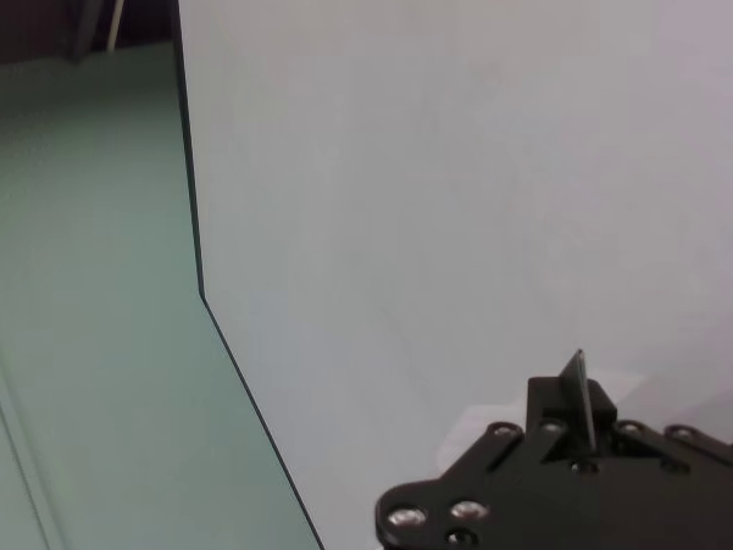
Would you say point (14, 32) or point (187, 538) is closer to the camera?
point (187, 538)

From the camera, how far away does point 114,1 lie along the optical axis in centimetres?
198.7

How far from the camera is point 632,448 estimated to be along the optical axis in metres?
0.138

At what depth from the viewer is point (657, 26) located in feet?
0.563

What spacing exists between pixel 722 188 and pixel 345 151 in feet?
0.719

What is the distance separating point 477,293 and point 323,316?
0.222 m

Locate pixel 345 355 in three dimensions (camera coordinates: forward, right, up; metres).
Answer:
(0.484, -0.014, -0.053)

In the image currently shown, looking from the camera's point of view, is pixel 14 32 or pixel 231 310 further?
pixel 14 32

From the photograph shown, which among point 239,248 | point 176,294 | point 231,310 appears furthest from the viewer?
point 176,294

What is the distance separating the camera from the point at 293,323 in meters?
0.588

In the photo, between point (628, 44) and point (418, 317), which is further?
point (418, 317)

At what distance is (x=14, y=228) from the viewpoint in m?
1.709

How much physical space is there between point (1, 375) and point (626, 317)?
1.576 meters

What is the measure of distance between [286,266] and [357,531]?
240 mm

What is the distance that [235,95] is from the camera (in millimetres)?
508

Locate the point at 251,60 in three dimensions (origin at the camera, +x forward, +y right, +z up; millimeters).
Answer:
(449, -69, 129)

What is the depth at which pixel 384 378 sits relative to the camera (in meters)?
0.427

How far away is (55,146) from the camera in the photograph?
1.844 m

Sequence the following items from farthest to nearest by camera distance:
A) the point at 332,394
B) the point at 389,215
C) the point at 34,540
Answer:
1. the point at 34,540
2. the point at 332,394
3. the point at 389,215

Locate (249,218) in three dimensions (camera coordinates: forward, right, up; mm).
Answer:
(600, -95, 45)

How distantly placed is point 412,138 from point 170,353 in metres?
1.437

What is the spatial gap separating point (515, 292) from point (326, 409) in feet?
1.122

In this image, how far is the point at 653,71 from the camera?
17.7 centimetres
